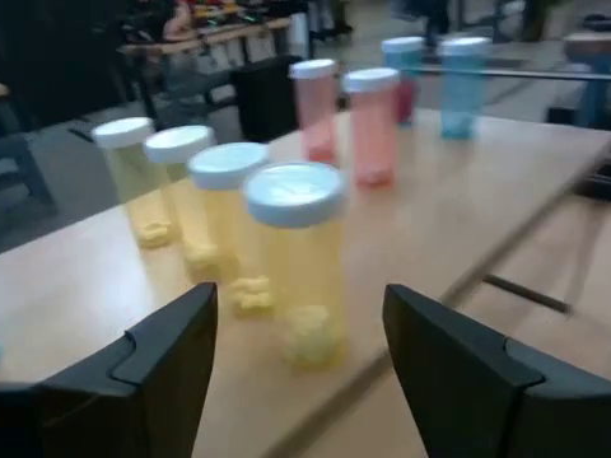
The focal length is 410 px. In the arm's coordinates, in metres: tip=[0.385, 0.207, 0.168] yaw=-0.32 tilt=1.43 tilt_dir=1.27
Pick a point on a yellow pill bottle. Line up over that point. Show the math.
Yellow pill bottle: pixel (295, 190)
Where the gripper would land: (309, 304)
Gap right in the picture ≈ 0.000 m
Gap up in the picture ≈ 0.012 m
Picture right, in the arm's axes = (cos(yaw), sin(yaw)) = (cos(-0.32), sin(-0.32)) = (0.949, -0.315)
Picture up, in the arm's axes = (-sin(yaw), cos(yaw)) = (0.315, 0.949)
Move = gap right · picture right + gap up · picture up = 0.000 · (0.949, -0.315) + 0.012 · (0.315, 0.949) = (0.004, 0.011) m
Target = tip + move = (0.385, 0.207) + (0.004, 0.011) = (0.389, 0.218) m
Length of the move = √(0.004² + 0.011²) = 0.012 m
Lined up before moving (within 0.02 m)? 0.012 < 0.02, so yes
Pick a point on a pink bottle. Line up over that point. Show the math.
Pink bottle: pixel (312, 74)
Where the gripper would land: (309, 304)
Gap right in the picture ≈ 0.020 m
Gap up in the picture ≈ 0.185 m
Picture right, in the arm's axes = (cos(yaw), sin(yaw)) = (cos(-0.32), sin(-0.32)) = (0.949, -0.315)
Picture up, in the arm's axes = (-sin(yaw), cos(yaw)) = (0.315, 0.949)
Move = gap right · picture right + gap up · picture up = 0.020 · (0.949, -0.315) + 0.185 · (0.315, 0.949) = (0.077, 0.169) m
Target = tip + move = (0.385, 0.207) + (0.077, 0.169) = (0.462, 0.376) m
Length of the move = √(0.077² + 0.169²) = 0.186 m
Lined up before moving (within 0.02 m)? 0.186 ≥ 0.02, so no
